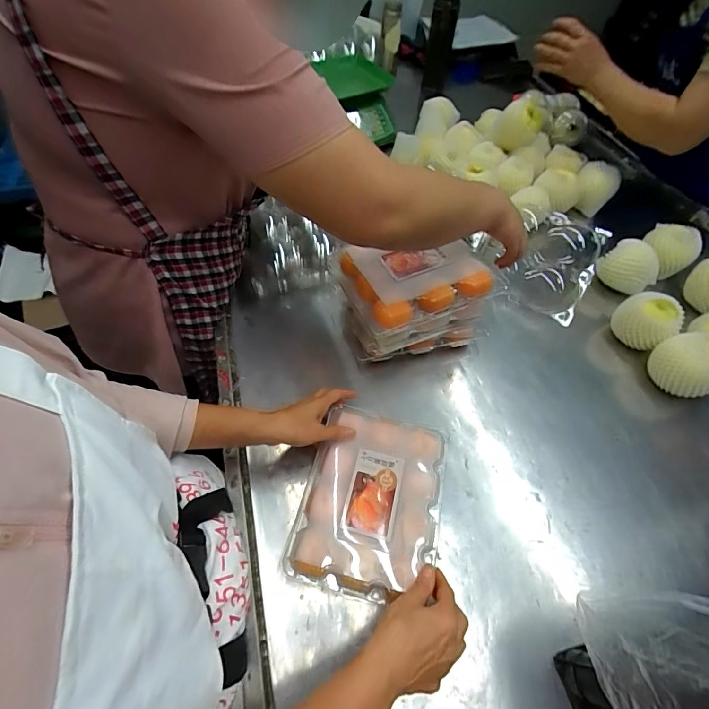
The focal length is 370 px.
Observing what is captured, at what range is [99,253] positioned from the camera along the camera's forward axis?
0.489m

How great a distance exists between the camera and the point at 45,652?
0.160 metres

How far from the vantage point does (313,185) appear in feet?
1.209

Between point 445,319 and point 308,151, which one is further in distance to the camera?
point 445,319

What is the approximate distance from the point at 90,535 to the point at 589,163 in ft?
3.257

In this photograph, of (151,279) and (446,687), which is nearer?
(446,687)

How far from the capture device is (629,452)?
556 millimetres

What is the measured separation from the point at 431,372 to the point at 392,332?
0.151m

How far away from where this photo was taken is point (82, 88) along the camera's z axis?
0.357 metres

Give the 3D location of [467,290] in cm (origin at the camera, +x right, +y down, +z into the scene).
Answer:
(16.1, -9.0, 53.1)

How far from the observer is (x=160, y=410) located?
0.397 m

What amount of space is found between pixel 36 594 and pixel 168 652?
9.5 centimetres

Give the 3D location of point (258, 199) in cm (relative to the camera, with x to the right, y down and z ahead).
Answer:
(-14.7, -23.7, 57.2)

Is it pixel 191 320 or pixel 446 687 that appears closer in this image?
pixel 446 687

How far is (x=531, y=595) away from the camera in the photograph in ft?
1.451

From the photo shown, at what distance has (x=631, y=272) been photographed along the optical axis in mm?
672

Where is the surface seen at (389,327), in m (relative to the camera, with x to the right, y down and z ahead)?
(0.048, -0.036, 0.507)

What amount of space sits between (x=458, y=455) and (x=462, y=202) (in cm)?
34.0

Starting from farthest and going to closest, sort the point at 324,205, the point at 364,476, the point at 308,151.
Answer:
1. the point at 364,476
2. the point at 324,205
3. the point at 308,151

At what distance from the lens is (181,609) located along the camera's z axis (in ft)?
0.807

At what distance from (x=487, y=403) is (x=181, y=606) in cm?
47.6

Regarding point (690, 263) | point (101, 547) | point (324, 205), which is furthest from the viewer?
point (690, 263)

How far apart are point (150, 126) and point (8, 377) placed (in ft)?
1.001
